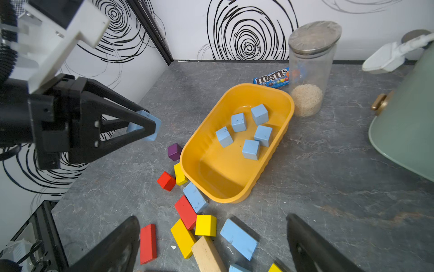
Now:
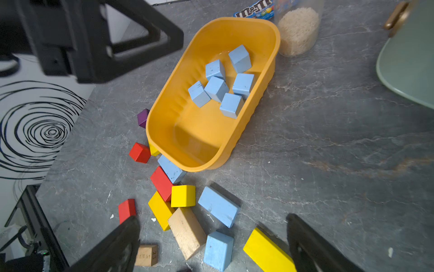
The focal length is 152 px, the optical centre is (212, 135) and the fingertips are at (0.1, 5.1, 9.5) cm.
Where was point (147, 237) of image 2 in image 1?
[165, 264]
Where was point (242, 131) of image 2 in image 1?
[261, 173]
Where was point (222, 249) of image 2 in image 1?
out of view
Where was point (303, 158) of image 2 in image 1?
[314, 202]
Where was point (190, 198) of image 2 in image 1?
[213, 228]
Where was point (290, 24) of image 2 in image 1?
[300, 94]
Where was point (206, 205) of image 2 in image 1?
[227, 237]
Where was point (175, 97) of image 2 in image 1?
[204, 137]
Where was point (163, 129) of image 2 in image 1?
[191, 162]
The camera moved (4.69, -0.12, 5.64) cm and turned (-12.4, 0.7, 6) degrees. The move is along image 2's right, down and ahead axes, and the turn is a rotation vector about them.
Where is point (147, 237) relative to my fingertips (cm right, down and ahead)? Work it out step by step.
In image 1: (165, 264)
Lens distortion: small
With the camera's turn undone = (165, 264) rotated by (12.4, -0.7, -6) degrees = (180, 219)
Disparity in x = 180 − 147 = 33 px
Pixels from centre = 180 − 212 = -32 px
Depth = (focal length × move right − pixels from centre × move ahead) / disparity = (152 × 4.69 − (-32) × 5.64) / 33 = (712.88 − (-180.48)) / 33 = 893.36 / 33 = 27.1 cm
Right of the camera ≈ -11.5 cm
Down from the camera ≈ 17.0 cm
From the fingertips = (right, down, depth) − fingertips = (-11.5, 17.0, 27.1) − (0.1, 5.1, 9.5) = (-11.6, 11.9, 17.6) cm
Would closing now pinch that exact spot? no
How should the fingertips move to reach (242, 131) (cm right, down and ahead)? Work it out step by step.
In image 1: (261, 173)
Lens distortion: small
With the camera's turn undone = (261, 173) rotated by (12.4, -0.7, -6) degrees = (260, 134)
Disparity in x = 260 − 242 = 18 px
Pixels from centre = 260 − 212 = 48 px
Depth = (focal length × move right − pixels from centre × move ahead) / disparity = (152 × 4.69 − 48 × 5.64) / 18 = (712.88 − 270.72) / 18 = 442.16 / 18 = 24.6 cm
Right of the camera ≈ 4.9 cm
Down from the camera ≈ -0.5 cm
From the fingertips = (right, down, depth) − fingertips = (4.9, -0.5, 24.6) − (0.1, 5.1, 9.5) = (4.8, -5.6, 15.1) cm
Would closing now pinch that exact spot? no
